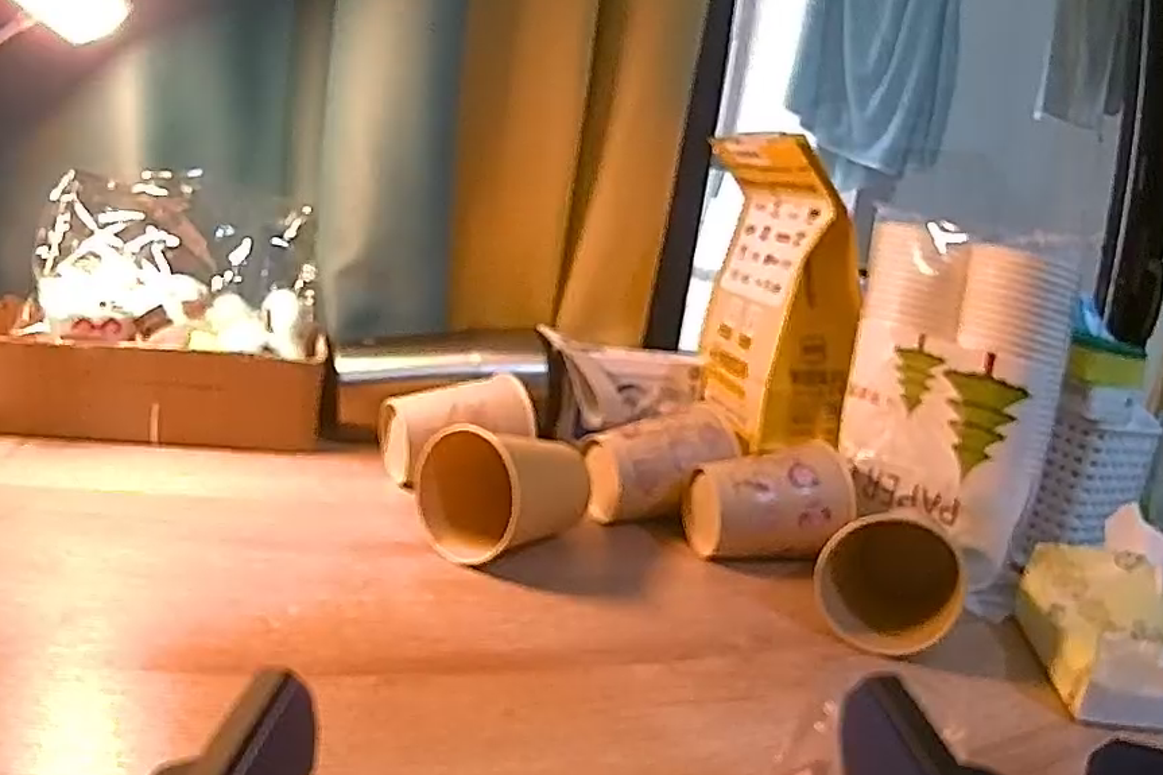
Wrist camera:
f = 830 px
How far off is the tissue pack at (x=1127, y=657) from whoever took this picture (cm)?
Estimated at 32.7 centimeters.
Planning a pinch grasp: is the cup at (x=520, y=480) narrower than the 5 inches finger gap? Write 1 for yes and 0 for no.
1
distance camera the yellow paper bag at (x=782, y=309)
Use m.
I'd say 0.545 meters.
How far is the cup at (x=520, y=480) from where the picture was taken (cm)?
I'd estimate 40.5 centimeters.
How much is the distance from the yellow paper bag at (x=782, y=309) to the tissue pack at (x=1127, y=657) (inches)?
Roughly 12.7 inches in a straight line.
